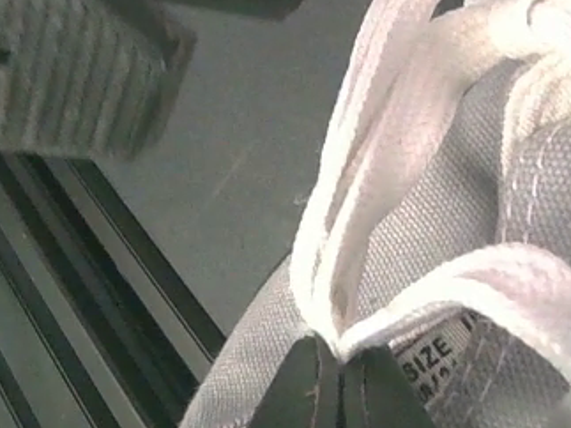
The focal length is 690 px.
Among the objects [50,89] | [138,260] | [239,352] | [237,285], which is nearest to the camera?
[50,89]

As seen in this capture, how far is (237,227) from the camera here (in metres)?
0.20

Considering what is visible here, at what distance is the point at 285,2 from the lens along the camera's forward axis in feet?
0.35

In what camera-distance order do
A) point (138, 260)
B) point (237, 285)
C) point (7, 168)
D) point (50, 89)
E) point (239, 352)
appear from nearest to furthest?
point (50, 89) < point (239, 352) < point (237, 285) < point (138, 260) < point (7, 168)

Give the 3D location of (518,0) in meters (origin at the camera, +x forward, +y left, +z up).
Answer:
(0.084, -0.030, 0.027)

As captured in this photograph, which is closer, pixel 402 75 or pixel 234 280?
pixel 402 75

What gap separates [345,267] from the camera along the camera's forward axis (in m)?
0.10

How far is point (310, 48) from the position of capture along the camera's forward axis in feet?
0.59

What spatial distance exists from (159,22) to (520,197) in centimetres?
5.3

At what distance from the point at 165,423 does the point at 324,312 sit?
0.13 m

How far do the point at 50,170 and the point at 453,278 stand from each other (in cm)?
19.0

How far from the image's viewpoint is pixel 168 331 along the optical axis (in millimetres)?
212

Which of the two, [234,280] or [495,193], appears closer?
[495,193]

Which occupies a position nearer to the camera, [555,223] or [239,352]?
[555,223]

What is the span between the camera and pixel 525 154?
91 mm

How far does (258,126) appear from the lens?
0.628ft

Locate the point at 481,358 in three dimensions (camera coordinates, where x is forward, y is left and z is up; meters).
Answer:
(0.096, -0.027, -0.019)

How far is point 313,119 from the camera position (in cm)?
18.0

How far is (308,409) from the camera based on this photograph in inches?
3.09

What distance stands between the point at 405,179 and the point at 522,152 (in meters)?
0.02

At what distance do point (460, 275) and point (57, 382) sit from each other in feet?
0.60

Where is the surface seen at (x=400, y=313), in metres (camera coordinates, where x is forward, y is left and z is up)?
(0.090, -0.015, -0.013)

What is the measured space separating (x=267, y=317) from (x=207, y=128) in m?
0.08
